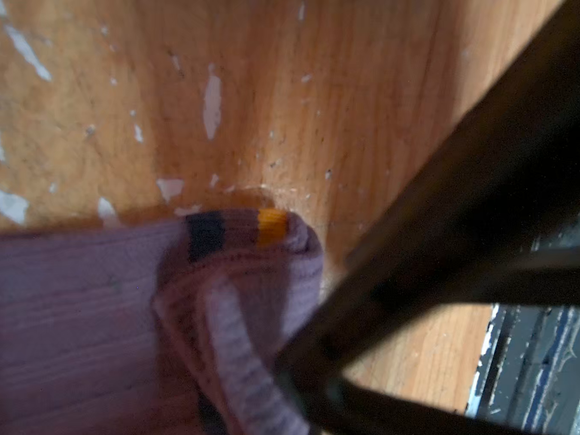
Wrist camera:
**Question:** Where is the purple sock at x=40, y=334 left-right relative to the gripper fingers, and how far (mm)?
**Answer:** left 61 mm

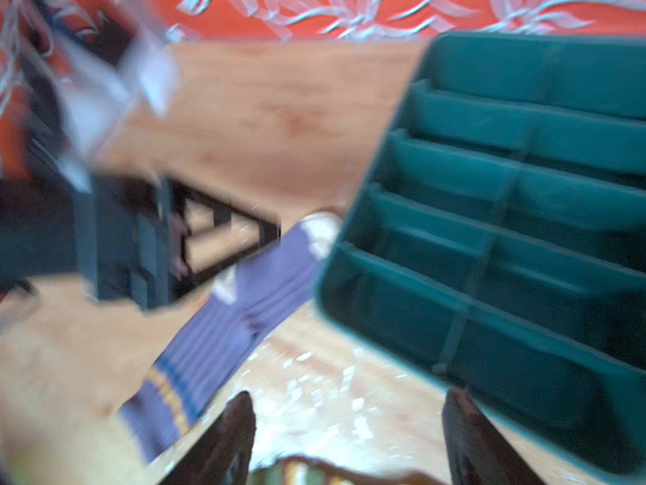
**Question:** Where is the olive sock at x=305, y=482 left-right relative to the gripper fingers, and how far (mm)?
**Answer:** left 40 mm

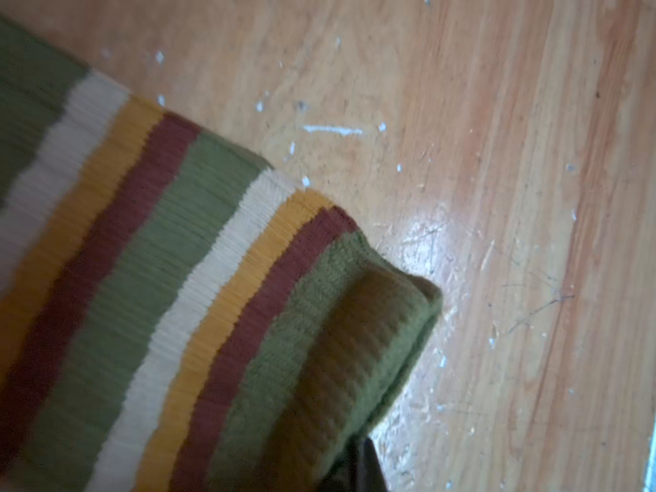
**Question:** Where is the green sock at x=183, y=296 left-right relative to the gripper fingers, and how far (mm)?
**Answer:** left 46 mm

